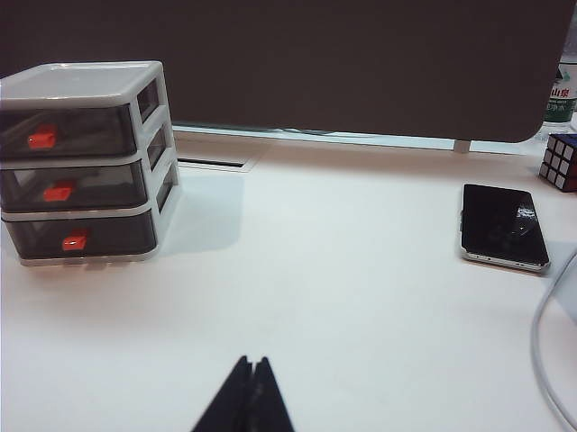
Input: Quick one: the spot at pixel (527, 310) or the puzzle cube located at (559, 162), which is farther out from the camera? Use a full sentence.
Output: Looking at the puzzle cube located at (559, 162) and the spot at pixel (527, 310), the one further back is the puzzle cube located at (559, 162).
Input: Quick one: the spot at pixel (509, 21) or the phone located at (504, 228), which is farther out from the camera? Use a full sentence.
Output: Looking at the phone located at (504, 228) and the spot at pixel (509, 21), the one further back is the spot at pixel (509, 21).
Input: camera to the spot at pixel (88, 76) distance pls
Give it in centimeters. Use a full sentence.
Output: The camera sees the spot at pixel (88, 76) at a depth of 39.9cm.
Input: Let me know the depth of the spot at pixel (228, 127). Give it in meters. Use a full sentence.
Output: Relative to the camera, the spot at pixel (228, 127) sits at a depth of 0.738m.
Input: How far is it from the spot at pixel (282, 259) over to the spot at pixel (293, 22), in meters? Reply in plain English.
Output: Straight-line distance, the spot at pixel (282, 259) to the spot at pixel (293, 22): 0.372m.
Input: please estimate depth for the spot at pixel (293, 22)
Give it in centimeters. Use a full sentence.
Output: Looking through the camera, the spot at pixel (293, 22) is about 58.7cm away.
